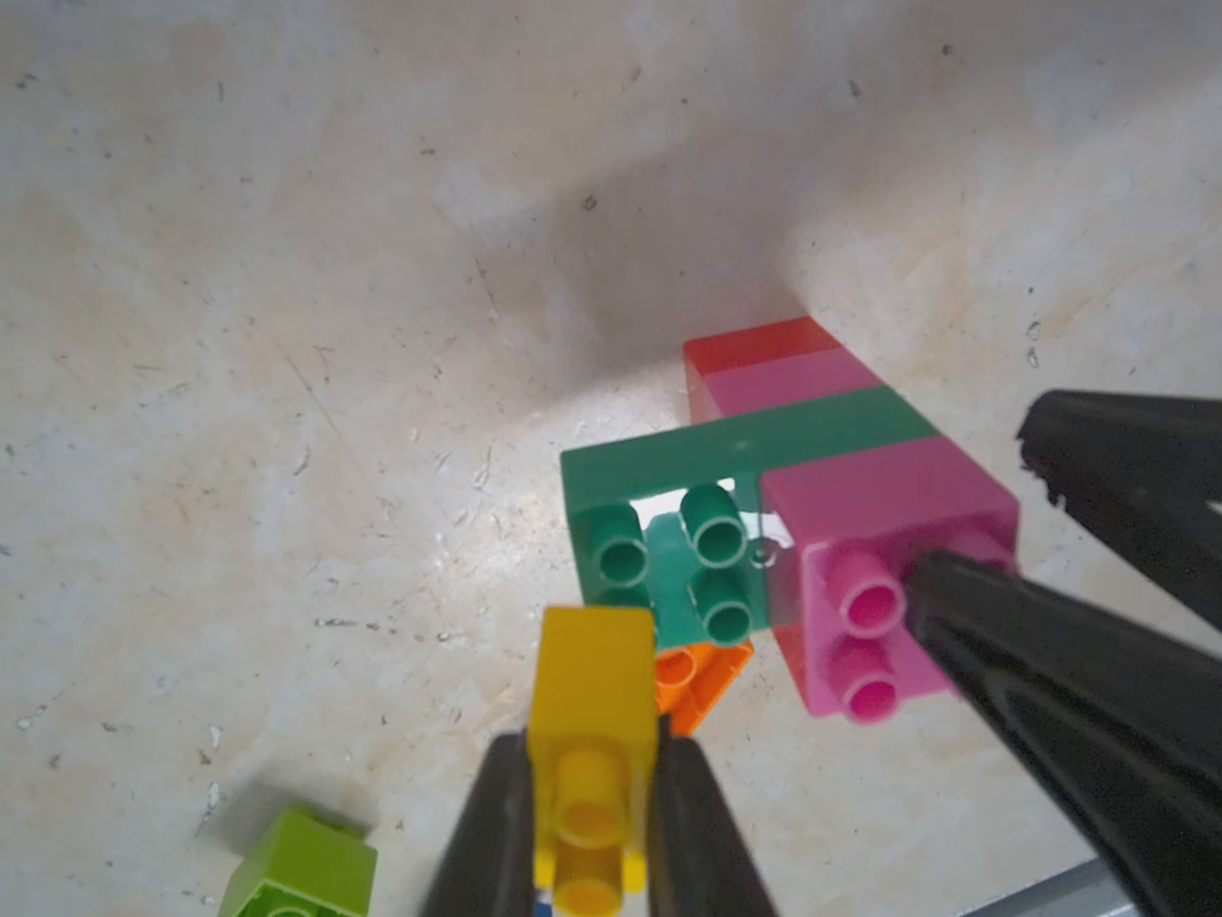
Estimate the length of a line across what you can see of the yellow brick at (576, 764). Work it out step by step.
Real size ~ 1.3 cm
Opposite edges: (532, 764), (654, 764)
Apparent size = 654 - 532 = 122 px
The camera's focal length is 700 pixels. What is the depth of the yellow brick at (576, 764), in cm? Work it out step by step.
Distance from the camera = focal length * real size / apparent size = 700 * 1.3 / 122 = 7.5 cm
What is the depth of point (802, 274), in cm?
16.0
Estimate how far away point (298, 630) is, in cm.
18.0
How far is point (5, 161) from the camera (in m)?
0.135
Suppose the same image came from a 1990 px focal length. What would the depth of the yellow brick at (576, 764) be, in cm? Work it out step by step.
Distance from the camera = focal length * real size / apparent size = 1990 * 1.3 / 122 = 21.2 cm
